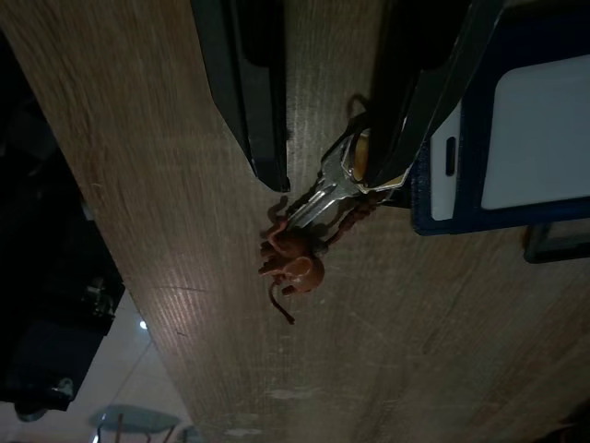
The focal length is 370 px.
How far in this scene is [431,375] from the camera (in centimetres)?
26.0

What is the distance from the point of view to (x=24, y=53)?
0.102 m

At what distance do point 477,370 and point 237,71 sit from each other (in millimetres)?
267

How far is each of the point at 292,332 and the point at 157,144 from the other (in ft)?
0.441

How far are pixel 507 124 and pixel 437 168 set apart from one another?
24 mm

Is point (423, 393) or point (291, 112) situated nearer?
point (291, 112)

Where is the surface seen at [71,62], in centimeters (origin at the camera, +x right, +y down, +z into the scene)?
(-6.4, -4.8, 10.4)

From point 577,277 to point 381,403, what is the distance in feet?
0.593

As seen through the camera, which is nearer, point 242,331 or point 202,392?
point 242,331

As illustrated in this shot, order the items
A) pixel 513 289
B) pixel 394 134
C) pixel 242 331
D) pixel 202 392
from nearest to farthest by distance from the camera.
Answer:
pixel 394 134
pixel 513 289
pixel 242 331
pixel 202 392

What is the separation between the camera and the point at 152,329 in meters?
0.207

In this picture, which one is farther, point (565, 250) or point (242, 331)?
point (242, 331)

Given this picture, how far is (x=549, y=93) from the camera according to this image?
0.103 m

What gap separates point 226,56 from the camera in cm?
6.7

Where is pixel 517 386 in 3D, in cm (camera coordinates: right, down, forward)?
(17.1, 12.0, 27.8)

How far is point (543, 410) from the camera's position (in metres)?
0.317

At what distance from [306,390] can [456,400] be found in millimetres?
126

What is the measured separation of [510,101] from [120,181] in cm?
13.2

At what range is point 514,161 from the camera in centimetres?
11.8

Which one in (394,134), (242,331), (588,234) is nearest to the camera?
(394,134)

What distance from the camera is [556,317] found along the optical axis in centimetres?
20.8

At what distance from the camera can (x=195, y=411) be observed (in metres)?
0.300

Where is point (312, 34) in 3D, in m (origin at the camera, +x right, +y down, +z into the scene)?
(0.005, -0.053, 0.098)
